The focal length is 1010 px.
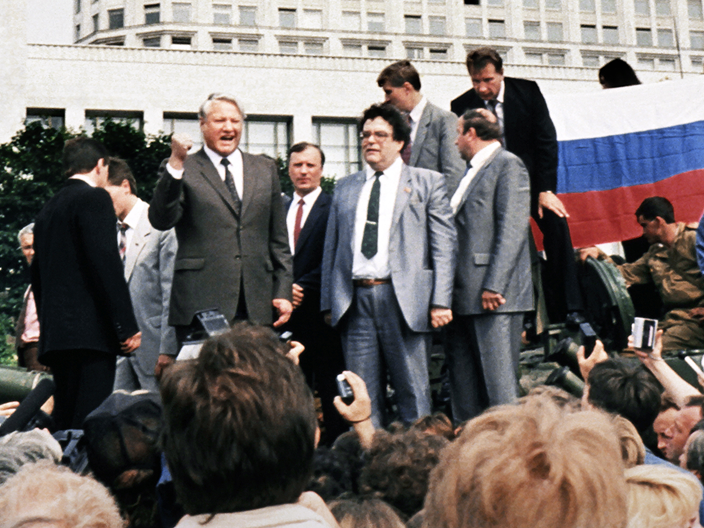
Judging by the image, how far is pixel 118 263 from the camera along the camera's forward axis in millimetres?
4963

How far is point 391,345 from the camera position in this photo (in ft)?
17.6

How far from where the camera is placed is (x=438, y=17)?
73554 millimetres

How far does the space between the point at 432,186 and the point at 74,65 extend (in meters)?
40.9

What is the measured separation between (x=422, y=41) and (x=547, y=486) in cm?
7260

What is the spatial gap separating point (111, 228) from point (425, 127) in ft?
7.46

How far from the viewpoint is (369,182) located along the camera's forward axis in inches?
224

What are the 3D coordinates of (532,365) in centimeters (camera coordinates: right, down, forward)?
(122, 69, 682)

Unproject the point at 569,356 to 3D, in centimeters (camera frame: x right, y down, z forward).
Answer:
(129, 55, 600)

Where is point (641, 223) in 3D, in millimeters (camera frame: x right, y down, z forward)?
(2197, -310, 7639)

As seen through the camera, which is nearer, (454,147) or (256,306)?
(256,306)

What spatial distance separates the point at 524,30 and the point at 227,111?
7337 centimetres

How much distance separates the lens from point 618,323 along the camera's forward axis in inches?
269

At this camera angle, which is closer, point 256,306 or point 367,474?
point 367,474

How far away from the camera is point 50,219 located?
507cm

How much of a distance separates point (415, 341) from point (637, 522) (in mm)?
3306

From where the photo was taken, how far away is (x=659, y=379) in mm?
4637

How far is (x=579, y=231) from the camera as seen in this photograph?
31.1 ft

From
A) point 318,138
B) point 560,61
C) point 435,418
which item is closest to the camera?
point 435,418

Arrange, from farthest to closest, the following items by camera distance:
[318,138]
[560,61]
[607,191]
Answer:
[560,61], [318,138], [607,191]

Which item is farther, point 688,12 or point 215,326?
point 688,12

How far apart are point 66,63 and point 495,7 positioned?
4049 cm

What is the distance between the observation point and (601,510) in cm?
165
